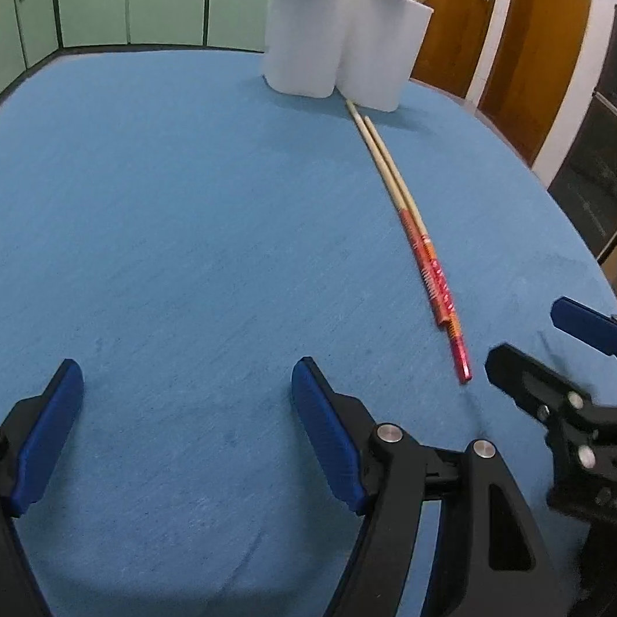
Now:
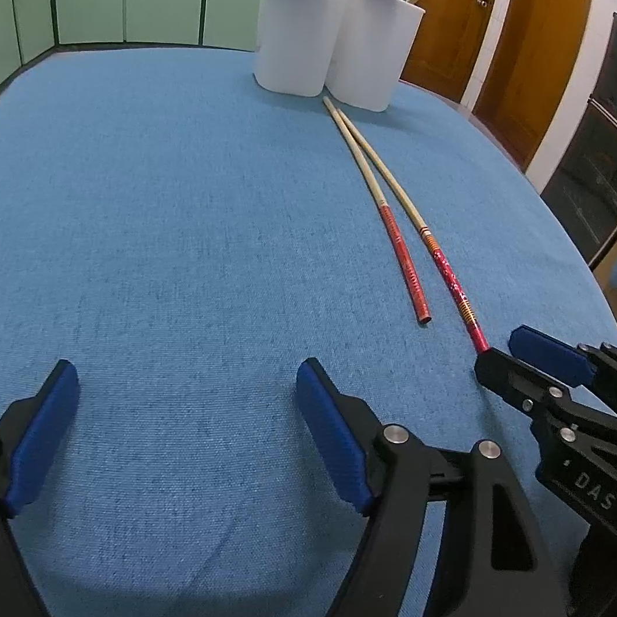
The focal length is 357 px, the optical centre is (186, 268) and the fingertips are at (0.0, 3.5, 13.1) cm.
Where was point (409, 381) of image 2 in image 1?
[428, 388]
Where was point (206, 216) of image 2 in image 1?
[217, 227]
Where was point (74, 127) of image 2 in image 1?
[85, 133]
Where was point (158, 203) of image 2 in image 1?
[168, 212]
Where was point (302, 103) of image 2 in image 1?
[313, 105]
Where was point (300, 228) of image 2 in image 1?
[314, 237]
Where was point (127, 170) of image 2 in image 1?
[136, 178]
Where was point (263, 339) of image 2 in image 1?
[273, 347]
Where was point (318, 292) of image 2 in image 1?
[335, 301]
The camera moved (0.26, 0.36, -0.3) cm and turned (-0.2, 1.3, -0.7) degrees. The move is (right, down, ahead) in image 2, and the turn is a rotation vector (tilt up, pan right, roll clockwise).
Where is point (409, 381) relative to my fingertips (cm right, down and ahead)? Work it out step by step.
Same point in image 1: (428, 388)
Lens distortion: too large to triangulate
Estimated depth ≈ 12.4 cm
Right of the camera ≈ 9.5 cm
Down from the camera ≈ 4.8 cm
Offset = (right, down, depth) − fingertips = (9.5, 4.8, 12.4) − (0.0, 3.5, 13.1) = (9.5, 1.3, -0.7) cm
Between the fingers? no
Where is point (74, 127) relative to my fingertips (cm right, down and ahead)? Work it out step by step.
Same point in image 1: (85, 133)
Lens distortion: too large to triangulate
Estimated depth ≈ 23.2 cm
Right of the camera ≈ -8.0 cm
Down from the camera ≈ -10.0 cm
Offset = (right, down, depth) − fingertips = (-8.0, -10.0, 23.2) − (0.0, 3.5, 13.1) = (-8.0, -13.5, 10.1) cm
Between the fingers? no
